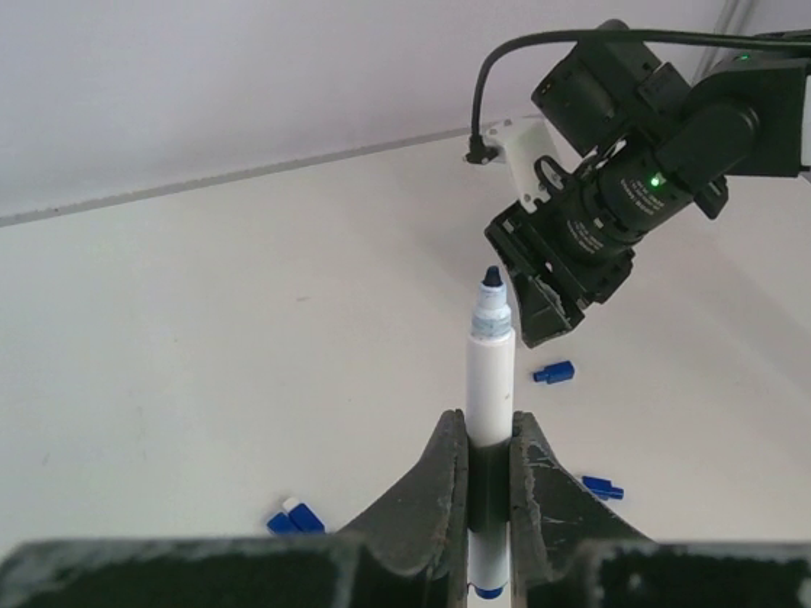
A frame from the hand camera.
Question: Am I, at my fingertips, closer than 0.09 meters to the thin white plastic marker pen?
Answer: yes

